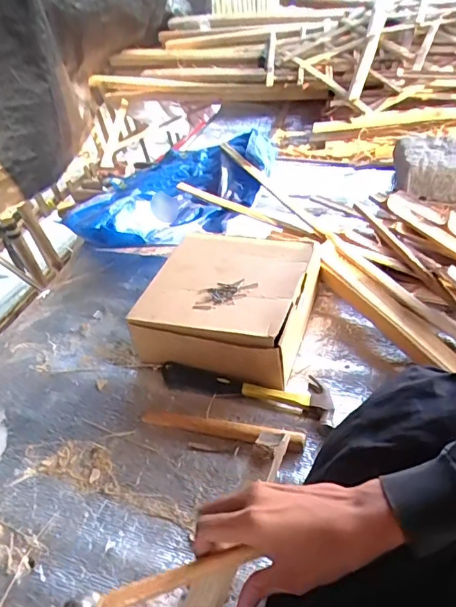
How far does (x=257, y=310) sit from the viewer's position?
73.0cm

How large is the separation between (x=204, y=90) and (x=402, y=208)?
3.612 feet

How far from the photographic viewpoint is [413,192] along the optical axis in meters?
1.047

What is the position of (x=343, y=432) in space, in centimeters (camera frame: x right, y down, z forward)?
(12.4, 13.9, 51.7)

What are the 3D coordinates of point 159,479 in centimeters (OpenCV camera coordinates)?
(-9.3, 23.9, 65.4)

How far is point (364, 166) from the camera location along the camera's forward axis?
1.230m

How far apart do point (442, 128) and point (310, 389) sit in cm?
88.1

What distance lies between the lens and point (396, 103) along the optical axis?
1.270 metres

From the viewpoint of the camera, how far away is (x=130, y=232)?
973mm

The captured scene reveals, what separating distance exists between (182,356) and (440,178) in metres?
0.666

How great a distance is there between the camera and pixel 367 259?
858 mm

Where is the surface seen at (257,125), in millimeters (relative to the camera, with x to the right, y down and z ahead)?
(94, -573, 1552)

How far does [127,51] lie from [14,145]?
0.733 m

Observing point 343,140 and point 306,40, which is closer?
point 343,140

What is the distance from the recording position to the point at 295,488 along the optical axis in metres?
0.407

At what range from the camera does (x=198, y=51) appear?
1.765 metres

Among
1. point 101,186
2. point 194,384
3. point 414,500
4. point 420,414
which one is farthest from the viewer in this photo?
point 101,186

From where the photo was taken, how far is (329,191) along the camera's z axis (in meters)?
1.209

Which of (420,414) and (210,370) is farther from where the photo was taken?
(210,370)

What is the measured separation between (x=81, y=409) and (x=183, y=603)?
0.380m

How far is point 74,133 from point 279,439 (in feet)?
4.400

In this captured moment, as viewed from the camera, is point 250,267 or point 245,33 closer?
point 250,267

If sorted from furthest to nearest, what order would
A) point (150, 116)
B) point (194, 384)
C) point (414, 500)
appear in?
point (150, 116)
point (194, 384)
point (414, 500)
